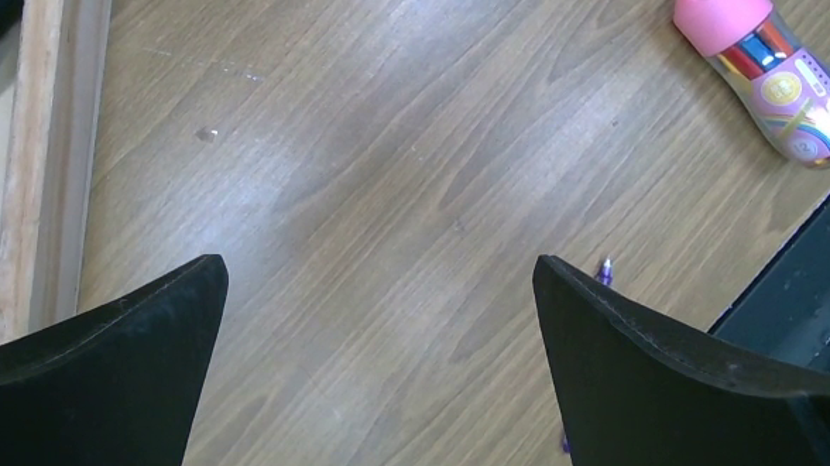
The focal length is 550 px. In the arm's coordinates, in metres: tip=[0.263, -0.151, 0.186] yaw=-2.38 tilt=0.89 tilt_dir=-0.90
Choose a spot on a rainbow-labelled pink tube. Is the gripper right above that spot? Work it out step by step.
Rainbow-labelled pink tube: pixel (795, 96)
Going straight down, the gripper lands at: (358, 233)
Gap right in the image ≈ 0.241 m
Gap up in the image ≈ 0.076 m
Image right, in the arm's axes = (cos(yaw), sin(yaw)) = (cos(-2.38), sin(-2.38)) = (-0.724, -0.690)
Image up, in the arm's axes = (-sin(yaw), cos(yaw)) = (0.690, -0.724)
Move = gap right · image right + gap up · image up = 0.241 · (-0.724, -0.690) + 0.076 · (0.690, -0.724) = (-0.122, -0.221) m
Target = tip + move = (0.263, -0.151) + (-0.122, -0.221) = (0.141, -0.372) m
Length of the move = √((-0.122)² + (-0.221)²) = 0.252 m
Lined up (within 0.02 m)? 0.252 ≥ 0.02, so no
